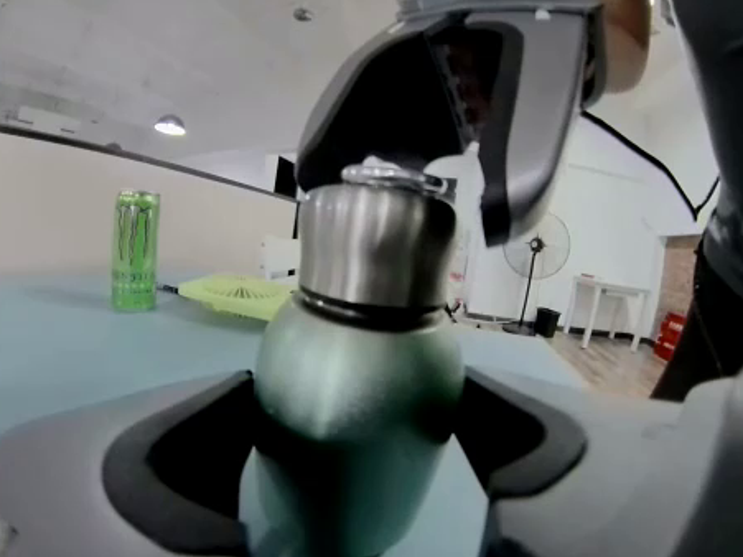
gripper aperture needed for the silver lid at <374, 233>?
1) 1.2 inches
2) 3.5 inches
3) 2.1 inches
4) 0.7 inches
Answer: 3) 2.1 inches
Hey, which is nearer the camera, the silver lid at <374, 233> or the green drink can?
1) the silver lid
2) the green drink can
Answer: 1) the silver lid
